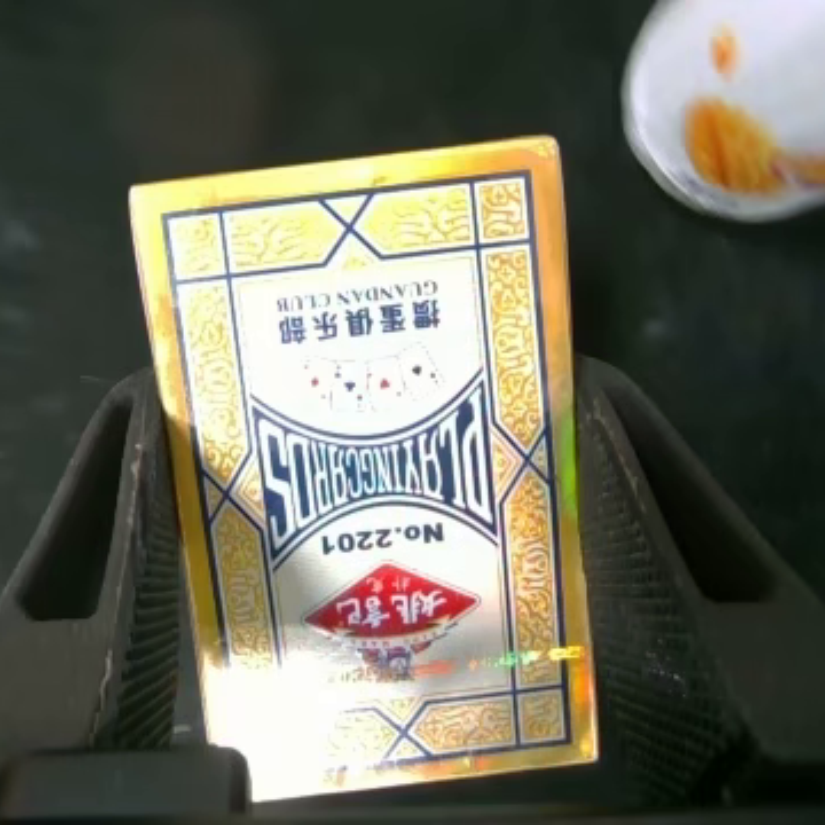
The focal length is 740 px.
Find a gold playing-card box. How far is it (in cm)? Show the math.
Location: (356, 278)
Endpoints: (342, 160), (417, 779)
Span in pixels = √((417 − 342)² + (779 − 160)²) = 624 px
True span ≈ 9.8 cm
Depth = focal length × true span ÷ span in pixels = 740 × 9.8 ÷ 624 = 11.6 cm
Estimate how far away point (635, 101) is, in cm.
14.9
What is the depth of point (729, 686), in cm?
7.2
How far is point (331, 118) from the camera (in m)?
0.160
